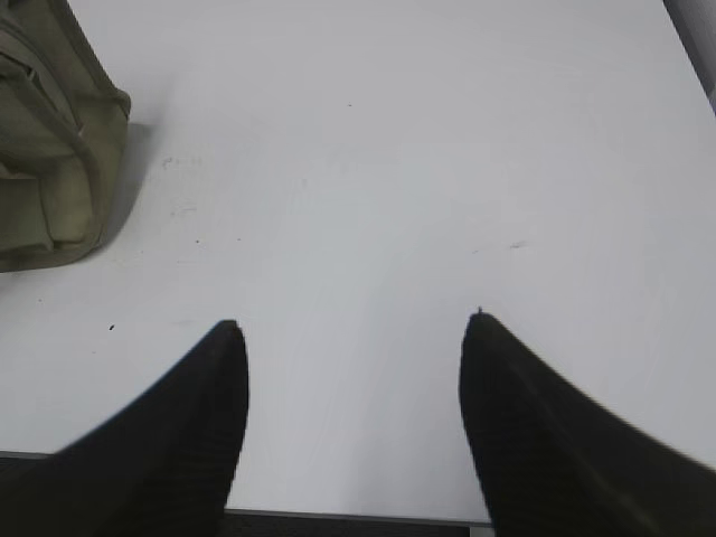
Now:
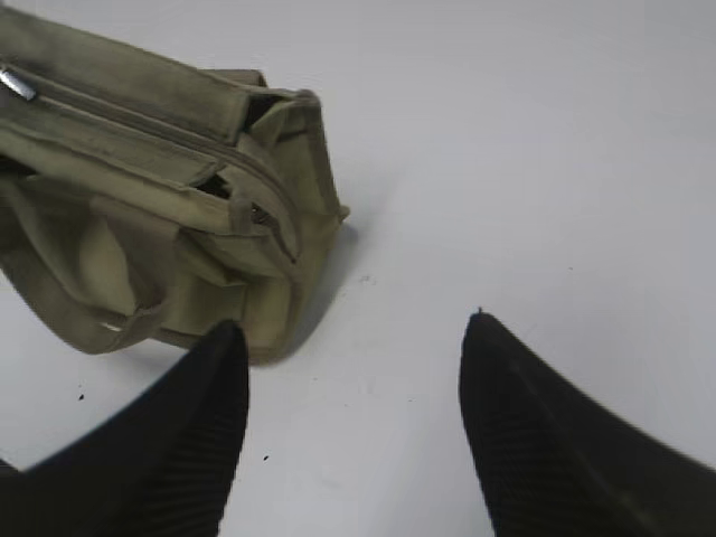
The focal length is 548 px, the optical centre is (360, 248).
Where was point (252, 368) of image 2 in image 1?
[69, 265]
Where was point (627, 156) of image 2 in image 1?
out of view
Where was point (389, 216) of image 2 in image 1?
[176, 106]
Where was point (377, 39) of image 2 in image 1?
out of view
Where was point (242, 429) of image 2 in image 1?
on the gripper
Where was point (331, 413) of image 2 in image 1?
[167, 273]
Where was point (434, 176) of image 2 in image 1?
[209, 65]
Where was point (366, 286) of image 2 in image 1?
[170, 167]
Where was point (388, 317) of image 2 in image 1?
[199, 183]
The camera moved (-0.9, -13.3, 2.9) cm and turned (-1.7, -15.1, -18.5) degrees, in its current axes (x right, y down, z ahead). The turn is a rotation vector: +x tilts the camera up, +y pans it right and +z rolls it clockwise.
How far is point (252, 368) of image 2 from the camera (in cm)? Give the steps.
In image 1: (69, 265)
Lens distortion: small
Without the rotation = (69, 265) rotated by (1.7, 15.1, 18.5) degrees = (243, 185)
Parallax in y = 185 - 368 = -183 px
Pixels from centre = 185 - 248 = -63 px
Depth = (focal length · move down - pixels from centre · move ahead) / parallax = (548 · (-13.3) - (-63) · 2.9) / (-183) = (-7288.4 - (-182.7)) / (-183) = -7105.7 / (-183) = 38.8 cm
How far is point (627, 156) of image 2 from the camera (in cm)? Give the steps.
In image 1: out of view, so can't triangulate
Estimated depth ≈ 48.1 cm
